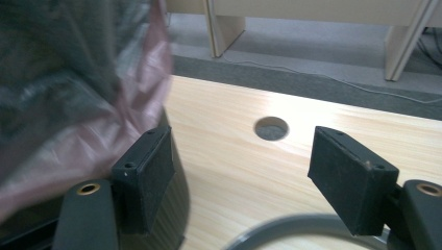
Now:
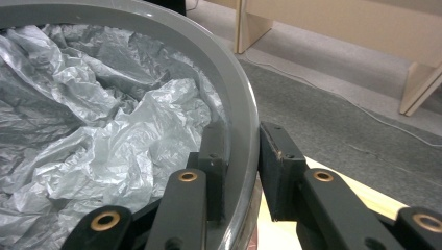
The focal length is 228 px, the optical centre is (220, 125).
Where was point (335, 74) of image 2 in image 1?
[314, 58]
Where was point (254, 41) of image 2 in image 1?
[230, 43]
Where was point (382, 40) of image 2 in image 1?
[350, 11]
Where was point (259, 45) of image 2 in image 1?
[235, 46]
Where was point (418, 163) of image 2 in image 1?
hidden
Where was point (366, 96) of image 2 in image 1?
[349, 71]
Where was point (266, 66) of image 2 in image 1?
[246, 63]
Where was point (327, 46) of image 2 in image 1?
[302, 35]
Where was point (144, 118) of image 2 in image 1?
out of view
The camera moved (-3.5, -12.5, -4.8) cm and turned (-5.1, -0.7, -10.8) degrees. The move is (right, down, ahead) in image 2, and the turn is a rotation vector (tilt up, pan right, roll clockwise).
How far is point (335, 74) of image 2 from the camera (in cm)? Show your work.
In image 1: (314, 58)
Lens distortion: small
Without the rotation = (314, 58) rotated by (5.1, 0.7, 10.8) degrees = (333, 55)
Parallax in y = 55 - 74 = -19 px
Pixels from centre = 55 - 125 = -70 px
Depth = (focal length * move down - pixels from centre * move ahead) / parallax = (228 * (-12.5) - (-70) * (-4.8)) / (-19) = (-2850 - 336) / (-19) = -3186 / (-19) = 167.7 cm
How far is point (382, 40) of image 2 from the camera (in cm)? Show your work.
In image 1: (350, 11)
Lens distortion: small
Without the rotation = (350, 11) rotated by (5.1, 0.7, 10.8) degrees = (382, 12)
Parallax in y = 12 - 40 = -28 px
Pixels from centre = 12 - 125 = -113 px
Depth = (focal length * move down - pixels from centre * move ahead) / parallax = (228 * (-12.5) - (-113) * (-4.8)) / (-28) = (-2850 - 542.4) / (-28) = -3392.4 / (-28) = 121.2 cm
